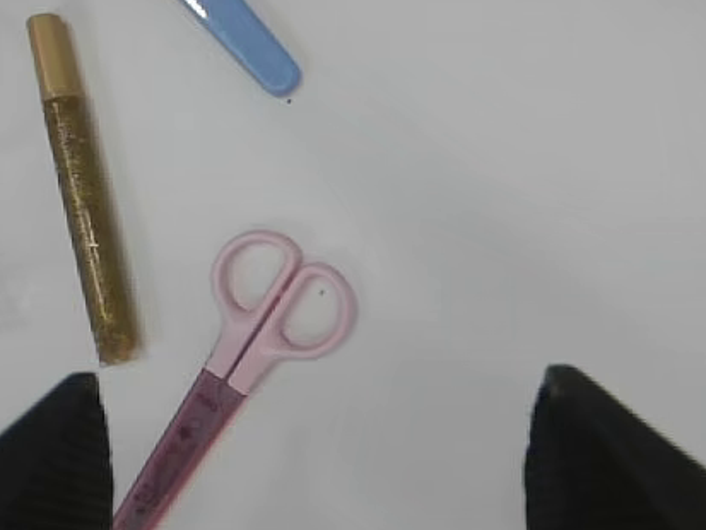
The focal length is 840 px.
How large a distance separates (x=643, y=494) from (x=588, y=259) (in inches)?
8.37

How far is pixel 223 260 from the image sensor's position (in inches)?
11.85

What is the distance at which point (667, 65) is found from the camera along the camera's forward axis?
11.31 inches

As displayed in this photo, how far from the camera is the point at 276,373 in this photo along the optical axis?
0.302 metres

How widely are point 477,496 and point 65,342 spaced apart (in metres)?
0.158

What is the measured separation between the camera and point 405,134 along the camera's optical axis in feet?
0.974

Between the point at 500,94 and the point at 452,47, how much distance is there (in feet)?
0.079

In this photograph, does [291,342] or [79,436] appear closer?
[79,436]

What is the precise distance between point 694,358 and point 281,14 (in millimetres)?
186

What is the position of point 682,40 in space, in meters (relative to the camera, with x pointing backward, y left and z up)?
(-0.287, -0.112, 0.076)

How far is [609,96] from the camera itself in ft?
0.949

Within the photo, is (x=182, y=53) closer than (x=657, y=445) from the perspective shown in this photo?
No

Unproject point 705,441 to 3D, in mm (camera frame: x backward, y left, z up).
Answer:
(-287, -116, -58)

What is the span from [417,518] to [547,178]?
0.126 m

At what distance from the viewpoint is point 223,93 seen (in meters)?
0.304

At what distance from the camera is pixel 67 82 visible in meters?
0.299

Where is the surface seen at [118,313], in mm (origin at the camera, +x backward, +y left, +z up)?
(-298, 84, -17)

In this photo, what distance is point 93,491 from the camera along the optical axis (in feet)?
0.357

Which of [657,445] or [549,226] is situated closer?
[657,445]

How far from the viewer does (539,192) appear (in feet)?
0.959

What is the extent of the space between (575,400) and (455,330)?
19.0cm
